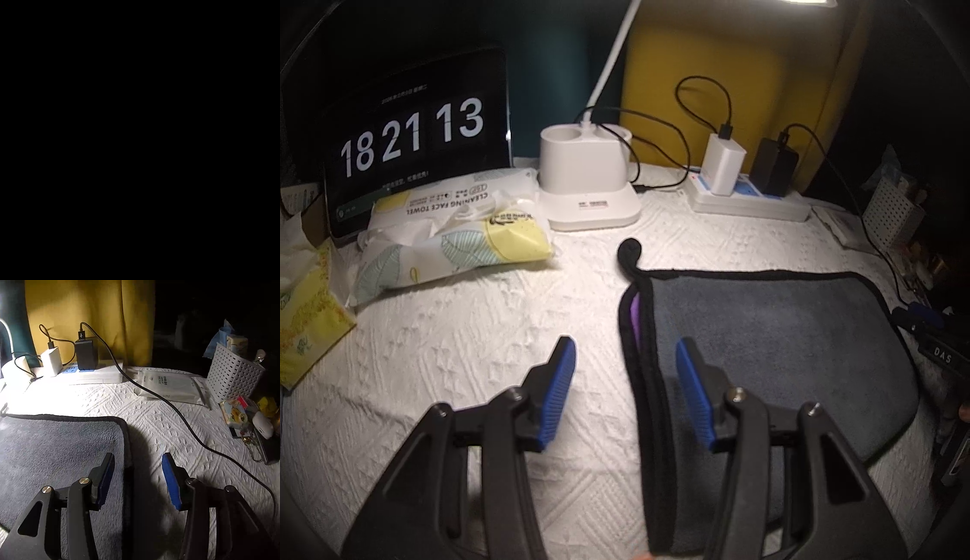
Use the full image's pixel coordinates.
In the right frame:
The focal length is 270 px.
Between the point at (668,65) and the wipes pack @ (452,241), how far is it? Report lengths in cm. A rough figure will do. 28
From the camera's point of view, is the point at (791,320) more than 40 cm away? no
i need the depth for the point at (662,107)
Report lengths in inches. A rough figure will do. 11
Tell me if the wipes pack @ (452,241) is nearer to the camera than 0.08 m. no
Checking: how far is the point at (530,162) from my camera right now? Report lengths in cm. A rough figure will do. 27
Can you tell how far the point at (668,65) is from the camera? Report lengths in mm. 222
